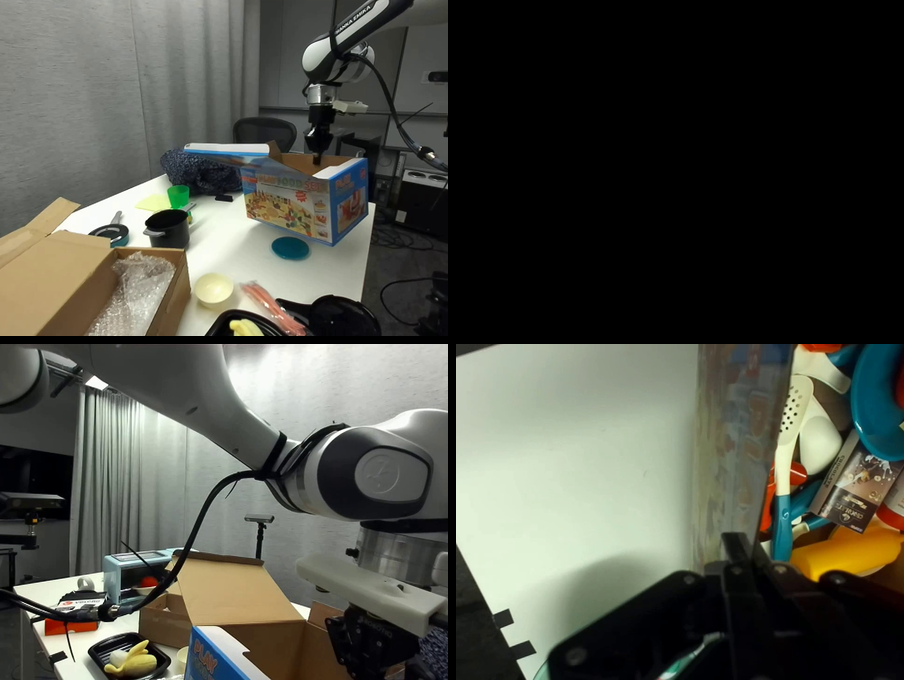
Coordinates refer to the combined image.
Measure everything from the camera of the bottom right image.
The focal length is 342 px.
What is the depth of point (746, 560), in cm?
13.8
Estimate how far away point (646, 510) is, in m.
0.36
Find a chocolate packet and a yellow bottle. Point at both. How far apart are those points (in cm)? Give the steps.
Chocolate packet: at (863, 485), depth ≈ 27.1 cm
Yellow bottle: at (849, 554), depth ≈ 28.4 cm
Offset in the image plane ≈ 5.6 cm
Depth offset = 28.4 − 27.1 = 1.3 cm
Total distance = √(offset in the image plane² + depth offset²) = √(5.6² + 1.3²) = 5.7 cm
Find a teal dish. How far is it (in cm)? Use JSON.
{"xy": [875, 402], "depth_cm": 25.1}
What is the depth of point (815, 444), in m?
0.28
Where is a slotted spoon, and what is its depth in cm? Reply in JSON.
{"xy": [784, 484], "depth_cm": 27.9}
